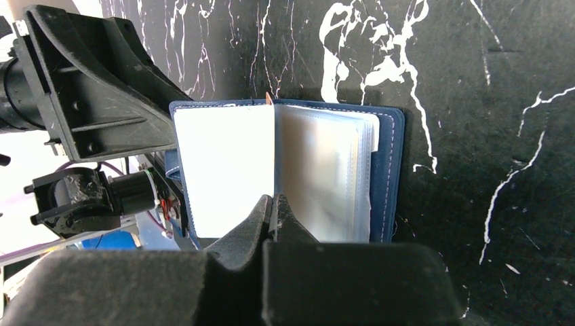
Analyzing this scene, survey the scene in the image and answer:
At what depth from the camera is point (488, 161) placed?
10.4 cm

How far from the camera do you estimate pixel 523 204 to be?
9.9 centimetres

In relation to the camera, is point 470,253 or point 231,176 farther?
point 231,176

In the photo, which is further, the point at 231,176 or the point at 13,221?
the point at 13,221

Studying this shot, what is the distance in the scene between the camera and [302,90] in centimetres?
17.0

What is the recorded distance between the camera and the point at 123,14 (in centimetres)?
41.5

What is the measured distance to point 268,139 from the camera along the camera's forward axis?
158mm

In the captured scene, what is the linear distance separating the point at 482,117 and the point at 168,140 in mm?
183

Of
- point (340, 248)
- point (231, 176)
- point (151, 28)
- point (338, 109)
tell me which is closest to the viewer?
point (340, 248)

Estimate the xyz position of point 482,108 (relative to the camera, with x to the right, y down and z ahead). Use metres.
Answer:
(0.068, -0.020, 0.102)

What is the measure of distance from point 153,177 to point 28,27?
11.43 inches

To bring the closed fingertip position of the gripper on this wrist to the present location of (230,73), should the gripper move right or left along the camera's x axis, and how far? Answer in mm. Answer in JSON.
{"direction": "left", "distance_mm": 36}

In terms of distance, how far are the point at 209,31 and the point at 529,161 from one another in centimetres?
22.8

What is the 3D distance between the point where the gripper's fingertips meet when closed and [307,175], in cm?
2.5

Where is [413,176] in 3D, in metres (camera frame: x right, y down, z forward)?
(0.055, 0.004, 0.128)

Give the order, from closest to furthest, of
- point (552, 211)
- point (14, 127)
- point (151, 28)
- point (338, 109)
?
point (552, 211) < point (338, 109) < point (14, 127) < point (151, 28)

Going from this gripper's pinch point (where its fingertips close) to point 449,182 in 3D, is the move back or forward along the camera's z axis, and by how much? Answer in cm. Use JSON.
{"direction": "back", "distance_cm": 3.2}

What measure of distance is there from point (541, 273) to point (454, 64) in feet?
0.257

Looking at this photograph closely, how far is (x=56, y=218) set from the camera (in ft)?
1.155

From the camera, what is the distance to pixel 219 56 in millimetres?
235

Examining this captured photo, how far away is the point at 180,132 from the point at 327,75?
9.2 cm

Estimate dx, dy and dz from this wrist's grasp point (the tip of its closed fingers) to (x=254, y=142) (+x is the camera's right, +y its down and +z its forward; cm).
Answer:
(-1.1, -3.0, 1.4)

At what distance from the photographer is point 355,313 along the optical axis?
0.029 metres

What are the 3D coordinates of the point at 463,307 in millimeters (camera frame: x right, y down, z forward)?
(75, 60, 124)

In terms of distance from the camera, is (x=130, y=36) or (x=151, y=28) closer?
(x=130, y=36)

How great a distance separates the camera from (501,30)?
93 millimetres

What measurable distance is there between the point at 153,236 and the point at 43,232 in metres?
0.260
